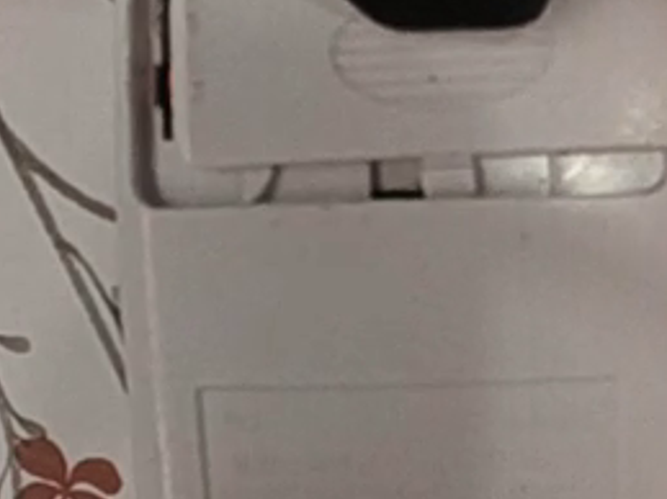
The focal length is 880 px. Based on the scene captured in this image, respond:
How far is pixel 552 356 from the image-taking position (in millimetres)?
74

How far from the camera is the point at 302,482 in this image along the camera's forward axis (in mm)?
77

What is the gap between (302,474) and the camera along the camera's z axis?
7.7 centimetres

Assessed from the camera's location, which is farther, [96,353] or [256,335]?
[96,353]

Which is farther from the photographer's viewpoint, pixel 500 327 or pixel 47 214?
pixel 47 214

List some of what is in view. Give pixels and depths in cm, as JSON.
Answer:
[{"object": "remote", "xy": [408, 489], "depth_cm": 7.6}]

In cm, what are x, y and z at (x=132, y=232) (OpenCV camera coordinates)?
(-1.8, -0.1, 7.8)

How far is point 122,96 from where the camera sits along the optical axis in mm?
76

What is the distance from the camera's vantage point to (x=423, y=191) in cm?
7.6

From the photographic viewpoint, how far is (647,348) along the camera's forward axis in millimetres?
74

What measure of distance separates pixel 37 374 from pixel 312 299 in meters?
0.041

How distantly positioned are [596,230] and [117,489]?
62 millimetres

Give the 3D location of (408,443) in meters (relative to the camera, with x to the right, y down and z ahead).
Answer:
(0.006, 0.017, 0.076)

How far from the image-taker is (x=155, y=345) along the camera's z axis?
3.08 inches

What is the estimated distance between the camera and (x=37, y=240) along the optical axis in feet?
0.319
